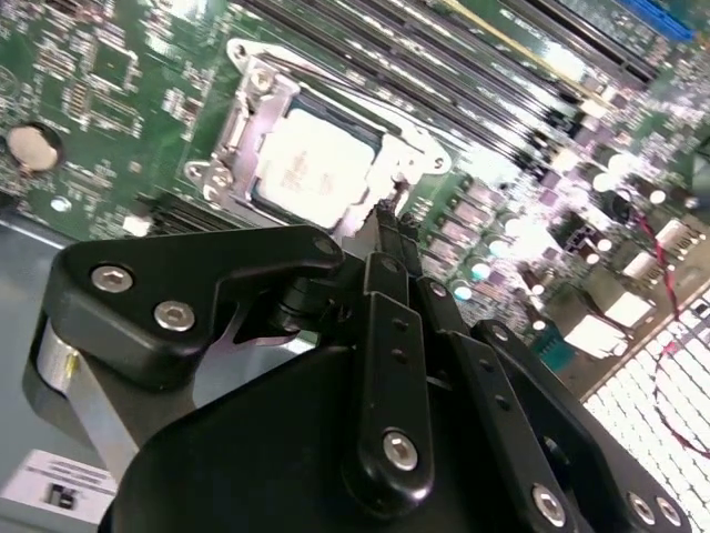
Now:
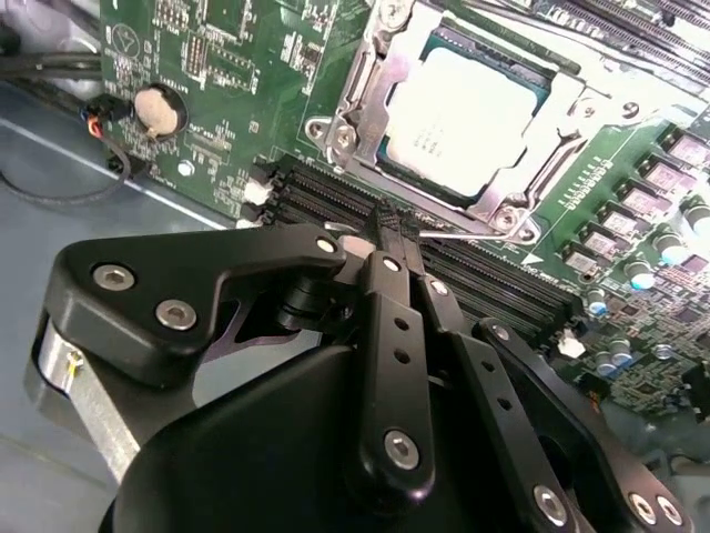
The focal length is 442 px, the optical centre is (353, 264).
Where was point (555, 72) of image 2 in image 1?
[384, 133]
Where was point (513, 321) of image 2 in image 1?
hidden
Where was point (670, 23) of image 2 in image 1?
[456, 106]
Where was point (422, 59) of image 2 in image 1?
[285, 117]
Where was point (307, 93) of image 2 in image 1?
[187, 140]
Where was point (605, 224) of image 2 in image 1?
[431, 249]
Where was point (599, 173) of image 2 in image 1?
[424, 210]
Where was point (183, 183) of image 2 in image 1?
[56, 219]
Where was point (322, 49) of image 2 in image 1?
[200, 103]
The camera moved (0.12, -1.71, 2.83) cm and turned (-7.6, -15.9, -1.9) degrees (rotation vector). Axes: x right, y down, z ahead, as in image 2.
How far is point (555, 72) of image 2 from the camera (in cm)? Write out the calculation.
Match in image 1: (384, 133)
Lens distortion: small
Corrected for the turn = (384, 133) rotated by (7.6, 15.9, 1.9) degrees = (525, 58)
Parallax in x = 525 - 555 = -30 px
Pixels from centre = 525 - 353 = 172 px
Depth = (focal length * move right - pixels from centre * move ahead) / parallax = (442 * 0.12 - 172 * 2.83) / (-30) = (53.04 - 486.76) / (-30) = -433.72 / (-30) = 14.5 cm
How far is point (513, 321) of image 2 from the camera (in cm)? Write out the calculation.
Match in image 1: hidden, so can't triangulate
Depth by eye: about 20.1 cm
